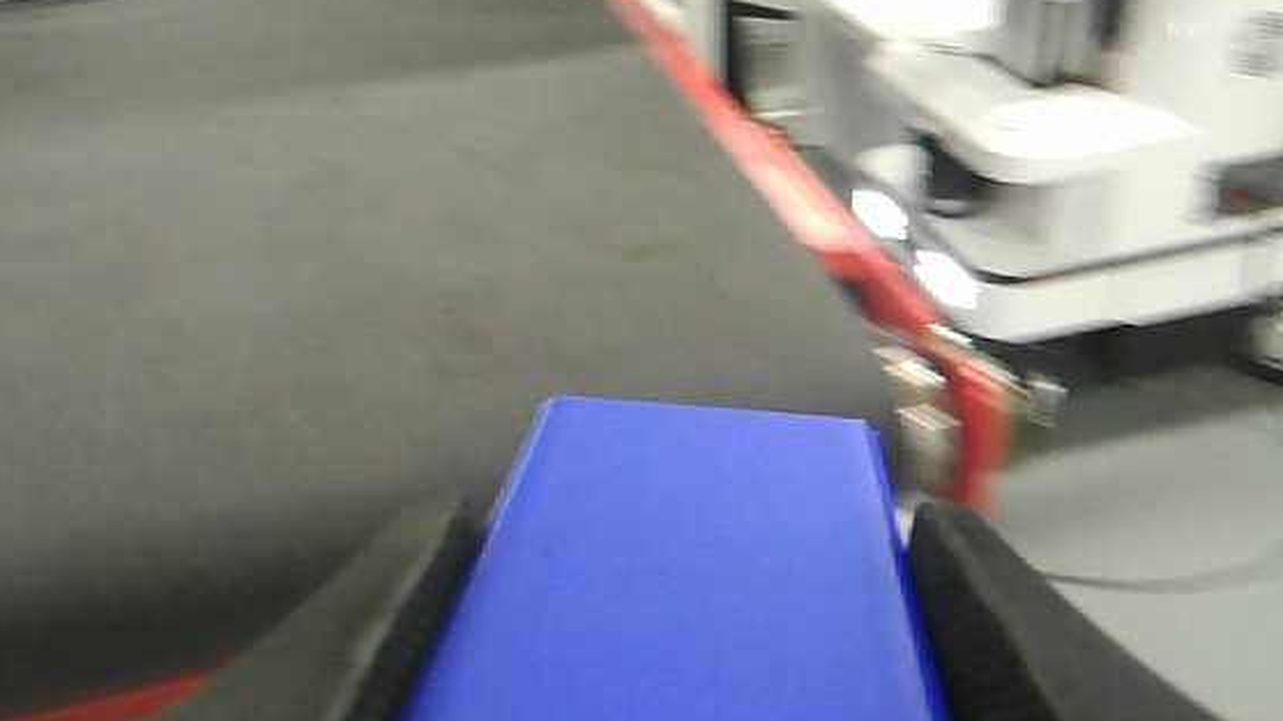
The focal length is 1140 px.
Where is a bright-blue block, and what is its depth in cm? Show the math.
Position in the image: (685, 636)
Endpoints: (438, 643), (920, 643)
Size in the image = 920 - 438 = 482 px
Real size: about 4.0 cm
Distance = focal length * real size / size in the image = 1140 * 4.0 / 482 = 9.5 cm
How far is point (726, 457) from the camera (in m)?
0.130
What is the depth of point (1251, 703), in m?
1.367
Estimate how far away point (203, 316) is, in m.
0.641
